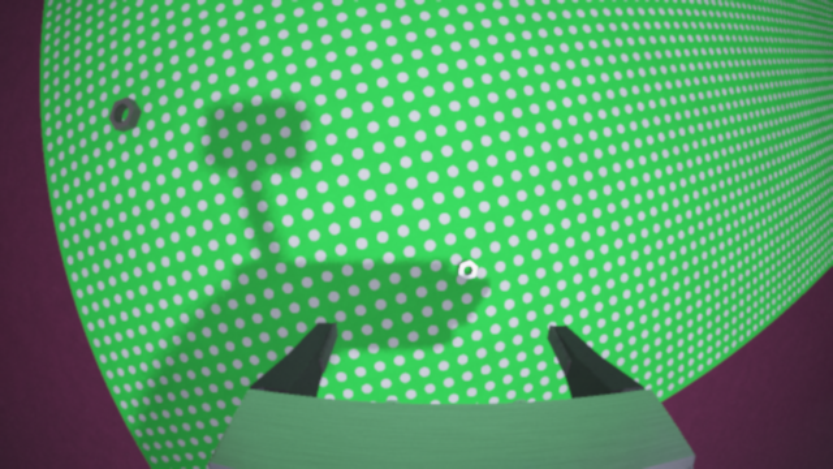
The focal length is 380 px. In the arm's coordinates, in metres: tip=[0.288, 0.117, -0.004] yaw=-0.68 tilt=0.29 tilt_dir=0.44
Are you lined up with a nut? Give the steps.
Nut: at (461, 270)
Where the gripper would land: (425, 298)
Gap right in the image ≈ 0.020 m
Gap up in the image ≈ 0.019 m
Image right, in the arm's axes = (cos(yaw), sin(yaw)) = (cos(-0.68), sin(-0.68)) = (0.778, -0.629)
Image up, in the arm's axes = (-sin(yaw), cos(yaw)) = (0.629, 0.778)
Move = gap right * image right + gap up * image up = 0.020 * (0.778, -0.629) + 0.019 * (0.629, 0.778) = (0.028, 0.002) m
Target = tip + move = (0.288, 0.117) + (0.028, 0.002) = (0.316, 0.119) m
Distance to move = sqrt(0.028^2 + 0.002^2) = 0.028 m
Lined up (within 0.02 m)? 0.028 >= 0.02, so no
